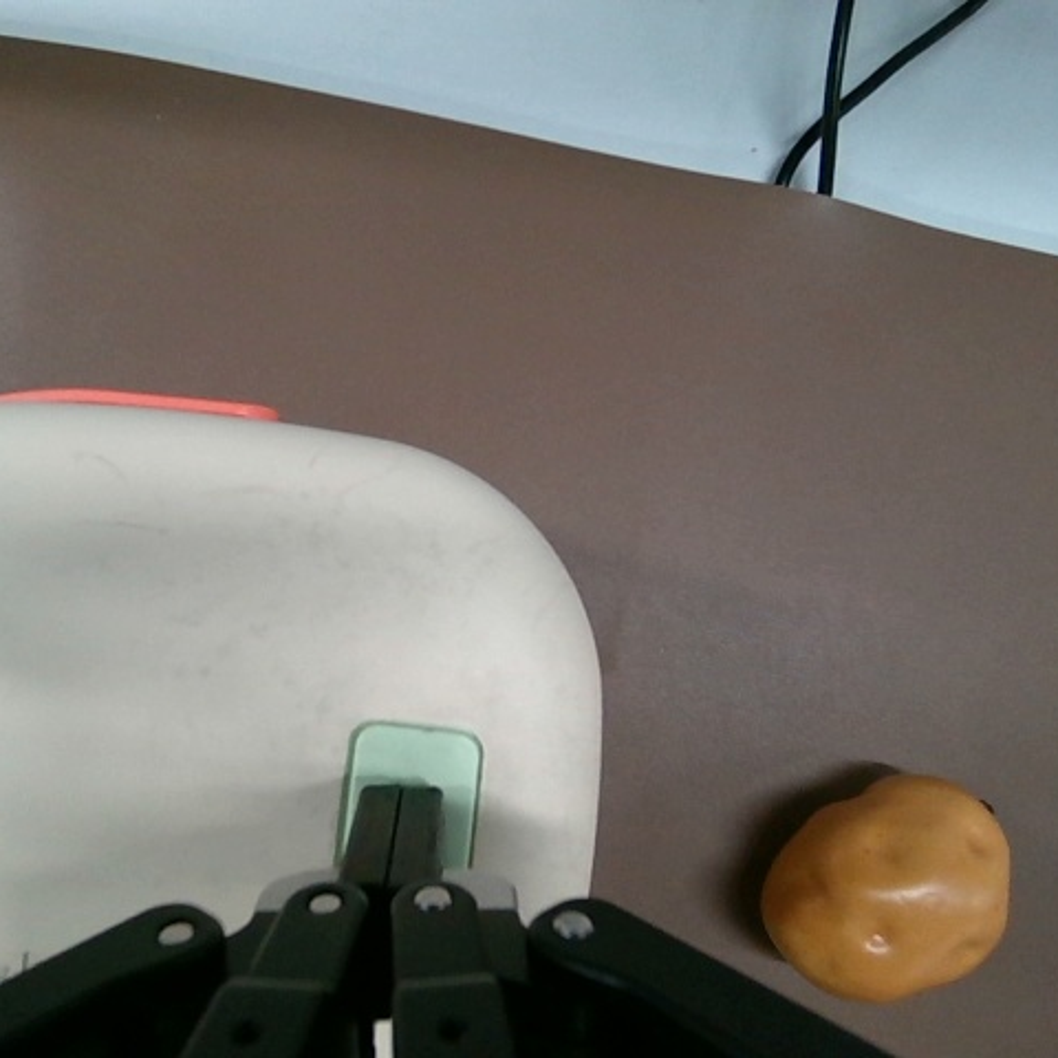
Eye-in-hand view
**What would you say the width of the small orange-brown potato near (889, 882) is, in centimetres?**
Looks like 9.0 centimeters.

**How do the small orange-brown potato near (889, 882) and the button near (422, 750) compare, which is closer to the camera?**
The nearer one is the button.

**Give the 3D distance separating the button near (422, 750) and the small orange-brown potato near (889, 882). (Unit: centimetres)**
I'd say 21.5 centimeters.

